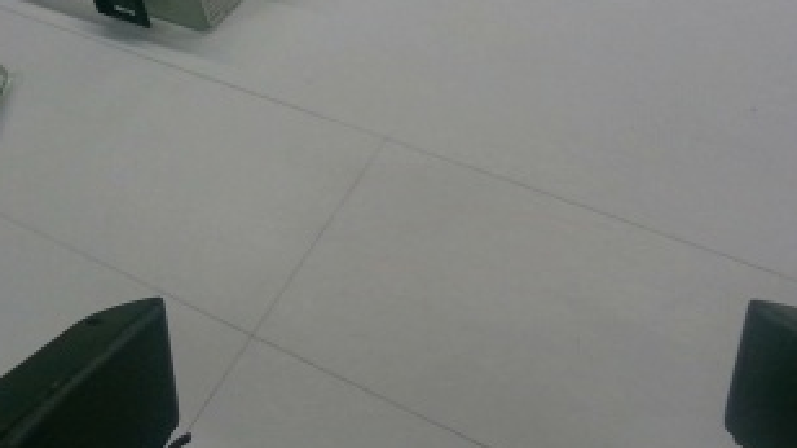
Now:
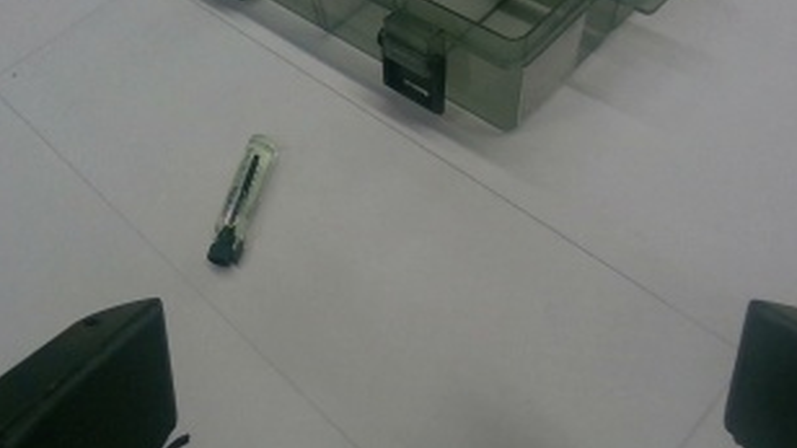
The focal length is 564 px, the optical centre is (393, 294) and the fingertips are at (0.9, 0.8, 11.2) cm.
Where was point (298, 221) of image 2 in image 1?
[35, 122]
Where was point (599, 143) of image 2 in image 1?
[277, 30]
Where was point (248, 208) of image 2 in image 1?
out of view
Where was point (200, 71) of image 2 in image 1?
out of view
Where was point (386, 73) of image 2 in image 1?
[98, 3]
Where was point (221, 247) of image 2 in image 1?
out of view
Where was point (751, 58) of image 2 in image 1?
out of view
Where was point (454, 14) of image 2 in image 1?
out of view
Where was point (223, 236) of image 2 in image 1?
out of view
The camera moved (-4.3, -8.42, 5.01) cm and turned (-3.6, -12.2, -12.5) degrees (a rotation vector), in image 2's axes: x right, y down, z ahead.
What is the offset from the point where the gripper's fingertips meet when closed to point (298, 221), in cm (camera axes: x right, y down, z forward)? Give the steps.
Same point in image 1: (35, 122)
Lens distortion: small
With the camera's turn undone = (35, 122) rotated by (3.6, 12.2, 12.5) degrees = (223, 45)
Shift in y = 45 - 221 = -176 px
Pixels from centre = 45 - 294 = -249 px
Depth = (focal length * move down - pixels from centre * move ahead) / shift = (564 * (-8.42) - (-249) * 5.01) / (-176) = (-4748.88 - (-1247.49)) / (-176) = -3501.39 / (-176) = 19.9 cm
Right of the camera = (x - centre x) * depth / focal length = (298 - 393) * 19.9 / 564 = -3.4 cm
Down from the camera = (y - centre y) * depth / focal length = (221 - 294) * 19.9 / 564 = -2.6 cm
From the fingertips = (right, down, depth) - fingertips = (-3.4, -2.6, 19.9) - (0.9, 0.8, 11.2) = (-4.3, -3.4, 8.7) cm
Between the fingers? no
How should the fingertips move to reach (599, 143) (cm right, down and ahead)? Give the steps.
Same point in image 1: (277, 30)
Lens distortion: small
With the camera's turn undone = (277, 30) rotated by (3.6, 12.2, 12.5) degrees = (461, -18)
Shift in y = -18 - 143 = -161 px
Pixels from centre = -18 - 294 = -312 px
Depth = (focal length * move down - pixels from centre * move ahead) / shift = (564 * (-8.42) - (-312) * 5.01) / (-161) = (-4748.88 - (-1563.12)) / (-161) = -3185.76 / (-161) = 19.8 cm
Right of the camera = (x - centre x) * depth / focal length = (599 - 393) * 19.8 / 564 = 7.2 cm
Down from the camera = (y - centre y) * depth / focal length = (143 - 294) * 19.8 / 564 = -5.3 cm
From the fingertips = (right, down, depth) - fingertips = (7.2, -5.3, 19.8) - (0.9, 0.8, 11.2) = (6.3, -6.1, 8.6) cm
Between the fingers? no
